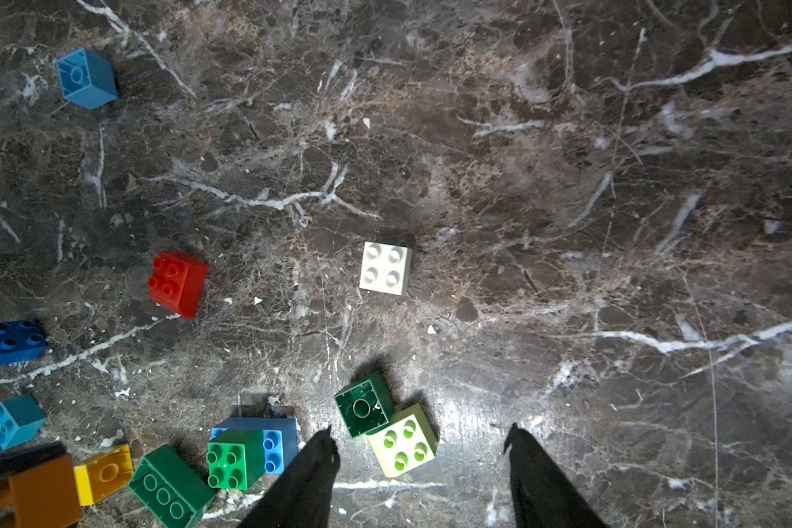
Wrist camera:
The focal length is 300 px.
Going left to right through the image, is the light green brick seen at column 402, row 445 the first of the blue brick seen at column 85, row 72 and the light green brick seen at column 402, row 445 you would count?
no
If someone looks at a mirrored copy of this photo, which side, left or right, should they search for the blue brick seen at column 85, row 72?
right
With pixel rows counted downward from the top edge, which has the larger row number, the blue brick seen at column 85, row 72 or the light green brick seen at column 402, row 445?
the light green brick
